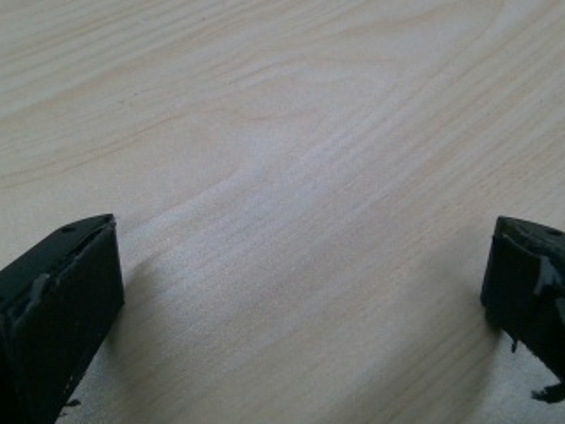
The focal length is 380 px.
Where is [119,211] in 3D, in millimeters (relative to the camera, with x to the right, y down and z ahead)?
(-48, 0, 111)

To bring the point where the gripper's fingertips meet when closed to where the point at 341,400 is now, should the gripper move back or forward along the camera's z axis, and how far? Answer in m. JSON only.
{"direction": "back", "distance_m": 0.022}

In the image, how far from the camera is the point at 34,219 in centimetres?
10.9

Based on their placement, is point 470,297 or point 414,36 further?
point 414,36

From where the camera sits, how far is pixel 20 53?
135mm

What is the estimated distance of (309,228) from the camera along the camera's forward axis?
0.111 m

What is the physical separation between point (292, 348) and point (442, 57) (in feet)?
0.382

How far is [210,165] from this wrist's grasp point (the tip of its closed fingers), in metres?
0.036

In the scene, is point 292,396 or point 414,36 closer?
point 292,396

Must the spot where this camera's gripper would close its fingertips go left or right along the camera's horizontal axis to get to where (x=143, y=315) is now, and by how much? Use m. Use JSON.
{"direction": "left", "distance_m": 0.042}

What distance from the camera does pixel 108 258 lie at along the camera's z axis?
81mm

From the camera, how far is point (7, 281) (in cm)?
6.0

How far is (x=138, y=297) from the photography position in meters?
0.101

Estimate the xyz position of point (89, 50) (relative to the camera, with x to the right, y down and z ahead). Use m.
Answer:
(-0.071, -0.059, 0.137)

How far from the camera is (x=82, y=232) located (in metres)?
0.077

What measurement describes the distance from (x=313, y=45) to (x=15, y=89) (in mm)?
107

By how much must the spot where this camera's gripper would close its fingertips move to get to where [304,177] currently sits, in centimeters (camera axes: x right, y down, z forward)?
(0.1, -1.8, 0.4)

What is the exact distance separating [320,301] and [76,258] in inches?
2.36

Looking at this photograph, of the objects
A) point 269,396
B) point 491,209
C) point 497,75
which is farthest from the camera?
point 497,75

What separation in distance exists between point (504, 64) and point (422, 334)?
105 mm

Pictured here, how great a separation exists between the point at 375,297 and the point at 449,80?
0.085 metres

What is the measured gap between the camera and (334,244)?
0.357 feet

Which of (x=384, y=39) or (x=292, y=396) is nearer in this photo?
(x=292, y=396)

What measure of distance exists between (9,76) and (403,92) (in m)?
0.138

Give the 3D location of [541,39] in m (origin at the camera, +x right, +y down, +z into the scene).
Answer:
(0.098, -0.065, 0.148)

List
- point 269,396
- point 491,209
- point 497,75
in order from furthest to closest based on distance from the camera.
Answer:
point 497,75 > point 491,209 > point 269,396

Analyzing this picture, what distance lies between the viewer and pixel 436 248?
11.0 cm
